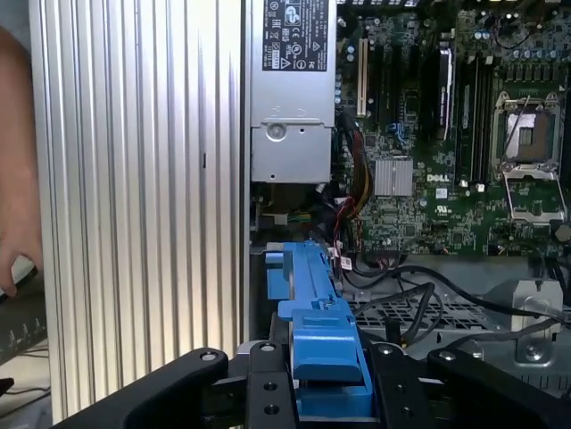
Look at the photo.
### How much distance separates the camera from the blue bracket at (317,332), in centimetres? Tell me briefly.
Around 11 cm.

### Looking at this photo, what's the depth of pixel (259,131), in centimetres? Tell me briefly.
28 cm.

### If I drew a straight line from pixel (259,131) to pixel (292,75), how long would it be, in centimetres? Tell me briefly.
Around 5 cm, point to point.

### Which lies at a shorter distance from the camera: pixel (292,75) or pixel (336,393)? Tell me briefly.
Pixel (336,393), it seems.

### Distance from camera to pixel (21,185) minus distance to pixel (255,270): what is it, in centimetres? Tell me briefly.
Roughly 20 cm farther from the camera.

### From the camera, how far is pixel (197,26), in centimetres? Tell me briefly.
44 cm or so.

